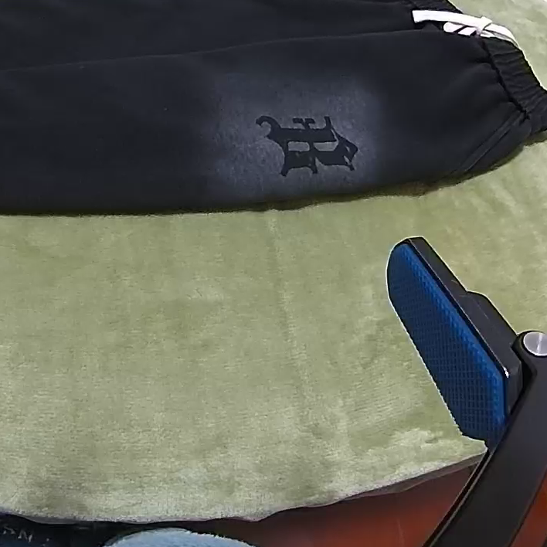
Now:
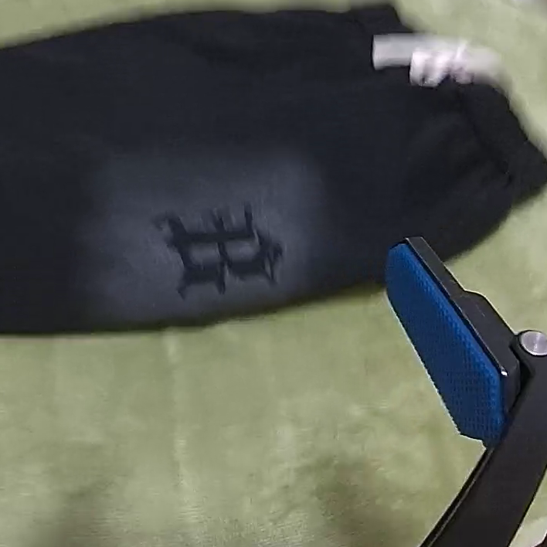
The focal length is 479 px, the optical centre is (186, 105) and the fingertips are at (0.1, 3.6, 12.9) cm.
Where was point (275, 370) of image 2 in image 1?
[355, 242]
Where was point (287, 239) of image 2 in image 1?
[359, 142]
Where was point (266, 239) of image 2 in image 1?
[344, 140]
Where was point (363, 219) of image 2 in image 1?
[413, 135]
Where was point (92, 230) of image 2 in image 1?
[205, 126]
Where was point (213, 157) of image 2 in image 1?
[297, 77]
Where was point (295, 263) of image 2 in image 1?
[367, 158]
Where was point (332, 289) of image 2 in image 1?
[394, 181]
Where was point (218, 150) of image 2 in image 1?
[300, 72]
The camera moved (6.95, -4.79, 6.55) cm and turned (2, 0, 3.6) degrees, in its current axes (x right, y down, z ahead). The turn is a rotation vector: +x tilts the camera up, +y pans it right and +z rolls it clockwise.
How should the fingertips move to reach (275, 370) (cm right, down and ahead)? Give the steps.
Match in image 1: (355, 242)
Lens distortion: too large to triangulate
Depth by eye ≈ 22.3 cm
Right of the camera ≈ 4.7 cm
Down from the camera ≈ 14.1 cm
From the fingertips = (right, down, depth) − fingertips = (4.7, 14.1, 22.3) − (0.1, 3.6, 12.9) = (4.6, 10.5, 9.4) cm
Between the fingers? no
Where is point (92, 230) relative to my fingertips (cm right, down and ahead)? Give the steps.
Match in image 1: (205, 126)
Lens distortion: small
With the camera's turn undone = (205, 126) rotated by (-2, 0, -3.6) degrees = (207, 142)
Disparity in x = 207 − 92 = 115 px
Pixels from centre = 207 − 186 = 21 px
Depth = (focal length × move right − pixels from centre × move ahead) / disparity = (479 × 6.95 − 21 × 6.55) / 115 = (3329.05 − 137.55) / 115 = 3191.5 / 115 = 27.8 cm
Right of the camera ≈ -5.7 cm
Down from the camera ≈ 7.5 cm
From the fingertips = (right, down, depth) − fingertips = (-5.7, 7.5, 27.8) − (0.1, 3.6, 12.9) = (-5.8, 3.9, 14.9) cm
Between the fingers? no
